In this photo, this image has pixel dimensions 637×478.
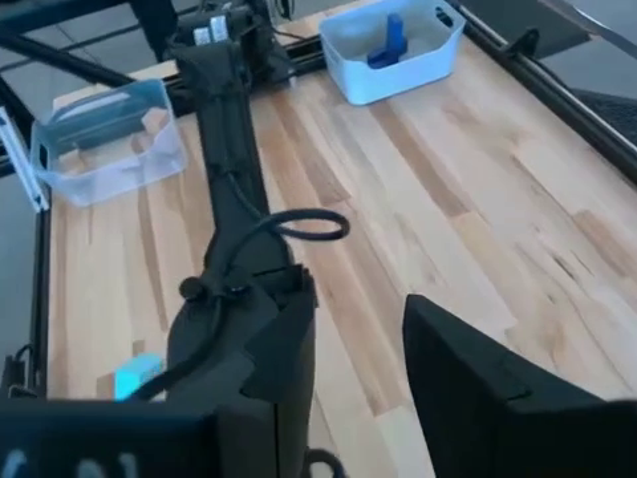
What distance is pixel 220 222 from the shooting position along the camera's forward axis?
1.065 ft

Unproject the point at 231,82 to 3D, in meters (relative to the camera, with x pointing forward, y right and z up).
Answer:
(0.351, -0.071, 0.127)

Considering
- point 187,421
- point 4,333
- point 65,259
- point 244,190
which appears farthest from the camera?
point 65,259

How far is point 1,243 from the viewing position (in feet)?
2.035

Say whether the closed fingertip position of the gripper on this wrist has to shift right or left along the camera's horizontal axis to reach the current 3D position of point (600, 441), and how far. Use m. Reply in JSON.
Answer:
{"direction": "right", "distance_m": 0.018}

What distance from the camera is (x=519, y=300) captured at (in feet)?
1.511

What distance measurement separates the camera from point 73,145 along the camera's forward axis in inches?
27.45

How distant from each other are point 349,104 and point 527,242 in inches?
13.65

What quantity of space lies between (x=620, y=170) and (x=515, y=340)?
285 mm

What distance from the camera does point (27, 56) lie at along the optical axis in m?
0.628

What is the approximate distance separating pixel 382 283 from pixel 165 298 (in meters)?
0.260

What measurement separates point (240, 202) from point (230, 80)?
10.5 cm

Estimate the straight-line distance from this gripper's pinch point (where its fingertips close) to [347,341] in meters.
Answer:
0.361

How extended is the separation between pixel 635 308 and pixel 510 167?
22.2 centimetres

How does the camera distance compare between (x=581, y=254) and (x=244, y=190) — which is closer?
(x=244, y=190)

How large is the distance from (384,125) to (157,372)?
1.496 feet

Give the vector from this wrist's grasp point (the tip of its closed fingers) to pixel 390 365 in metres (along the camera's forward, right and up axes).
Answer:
(0.328, 0.063, -0.110)

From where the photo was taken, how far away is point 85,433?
0.036 m

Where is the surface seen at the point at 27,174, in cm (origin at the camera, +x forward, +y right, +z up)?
(63.4, -43.3, 9.6)

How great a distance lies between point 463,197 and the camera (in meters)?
0.550

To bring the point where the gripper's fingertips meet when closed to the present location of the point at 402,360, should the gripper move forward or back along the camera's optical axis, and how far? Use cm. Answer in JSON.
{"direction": "forward", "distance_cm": 33.0}

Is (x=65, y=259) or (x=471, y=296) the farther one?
(x=65, y=259)

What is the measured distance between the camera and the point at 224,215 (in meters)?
0.326

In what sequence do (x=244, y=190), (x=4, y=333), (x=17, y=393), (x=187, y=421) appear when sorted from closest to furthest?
(x=187, y=421), (x=244, y=190), (x=17, y=393), (x=4, y=333)

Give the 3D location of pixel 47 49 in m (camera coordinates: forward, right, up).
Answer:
(0.620, -0.394, 0.275)

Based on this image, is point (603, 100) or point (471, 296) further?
point (603, 100)

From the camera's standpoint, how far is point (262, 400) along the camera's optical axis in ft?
0.202
